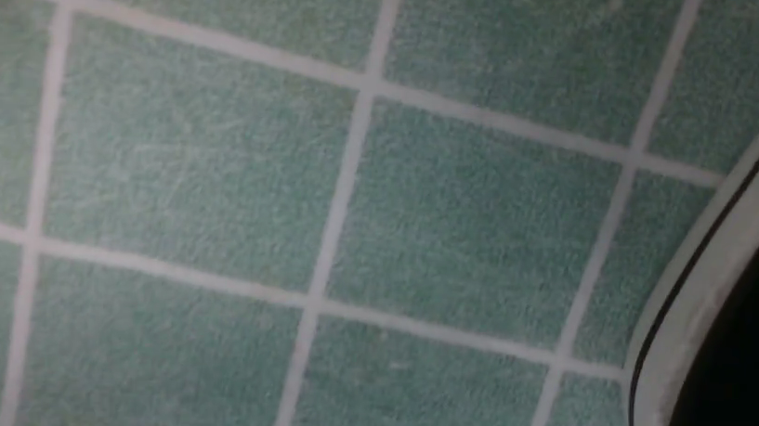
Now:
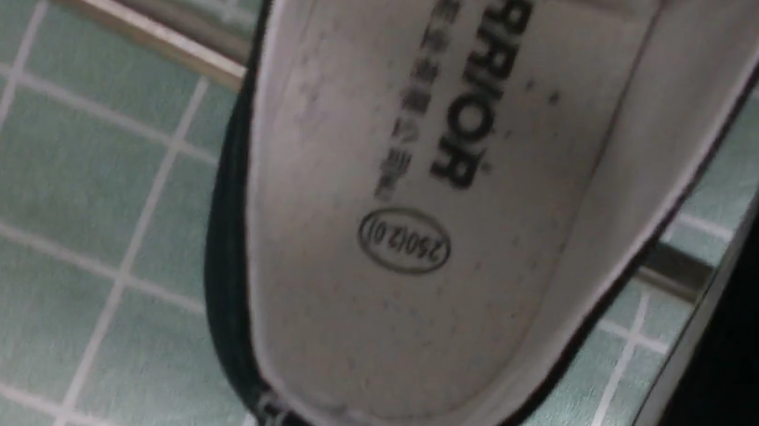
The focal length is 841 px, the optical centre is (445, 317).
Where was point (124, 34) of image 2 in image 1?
out of view
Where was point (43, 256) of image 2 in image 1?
out of view
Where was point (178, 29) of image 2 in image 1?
out of view
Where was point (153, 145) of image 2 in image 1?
out of view
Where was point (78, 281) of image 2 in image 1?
out of view
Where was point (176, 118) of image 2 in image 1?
out of view
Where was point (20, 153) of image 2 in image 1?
out of view
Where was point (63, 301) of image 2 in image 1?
out of view
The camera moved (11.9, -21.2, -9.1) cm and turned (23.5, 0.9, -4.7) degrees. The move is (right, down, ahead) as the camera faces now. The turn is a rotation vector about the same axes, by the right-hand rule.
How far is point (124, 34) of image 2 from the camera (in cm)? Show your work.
Match in image 1: out of view, so can't triangulate
Estimated depth ~ 24.2 cm
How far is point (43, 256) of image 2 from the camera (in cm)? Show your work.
Match in image 1: out of view, so can't triangulate
Estimated depth ~ 24.0 cm
